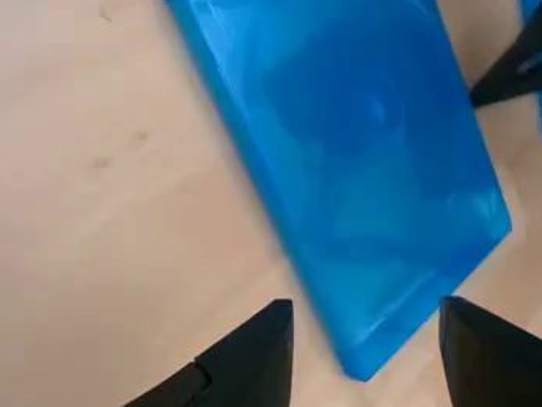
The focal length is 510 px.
Query: Which has the larger distance to the camera, the spot at (407, 74) or the spot at (69, 66)?
A) the spot at (407, 74)
B) the spot at (69, 66)
Result: A
Query: Determine whether the spot at (250, 123) is positioned at a distance of less than 470 mm from the camera.
A) No
B) Yes
Result: B
Query: Which is closest to the camera between the spot at (327, 77) and the spot at (25, 318)?
A) the spot at (25, 318)
B) the spot at (327, 77)
Result: A
